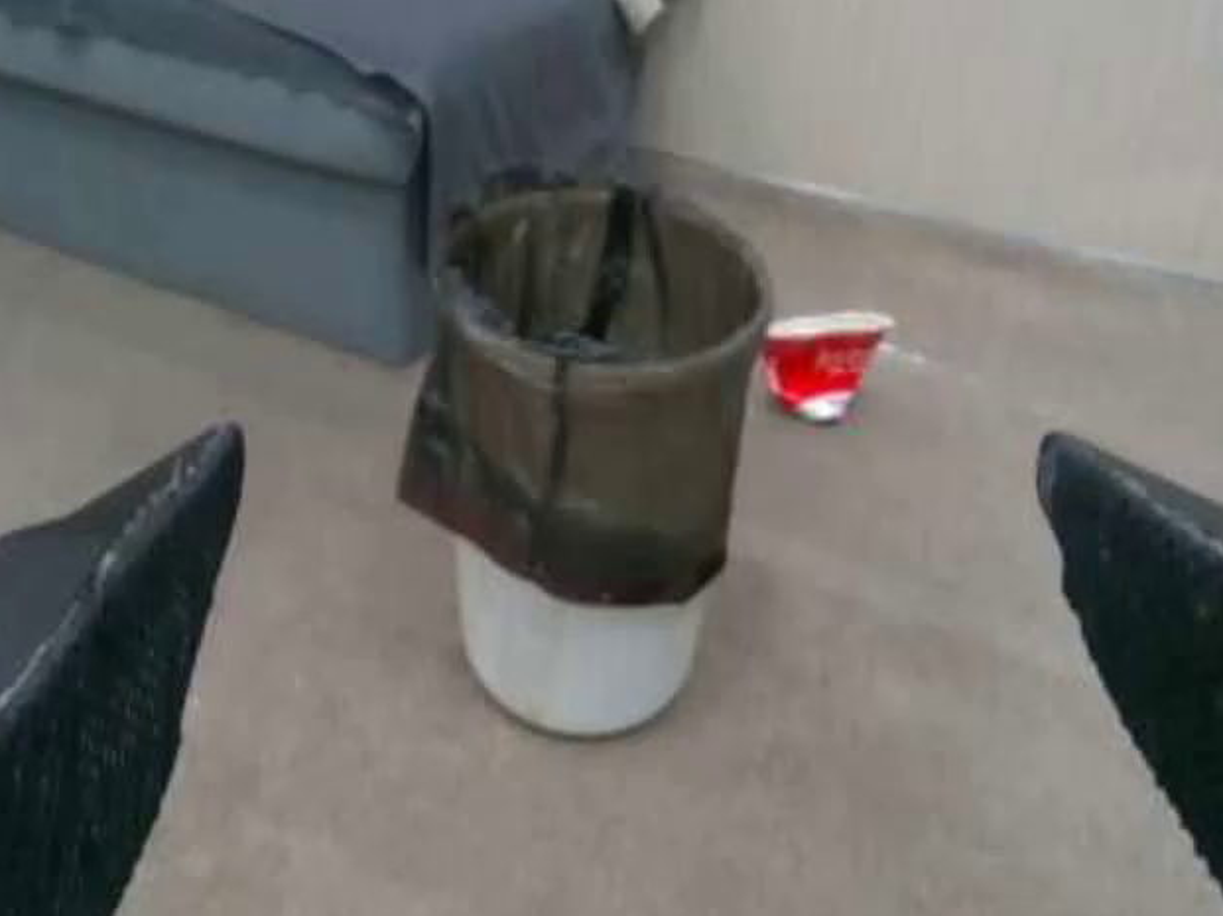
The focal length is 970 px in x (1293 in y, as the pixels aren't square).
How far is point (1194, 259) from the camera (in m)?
1.395
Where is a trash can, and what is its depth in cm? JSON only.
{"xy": [574, 444], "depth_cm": 60.0}
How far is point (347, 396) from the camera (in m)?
1.043
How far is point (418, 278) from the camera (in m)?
1.046
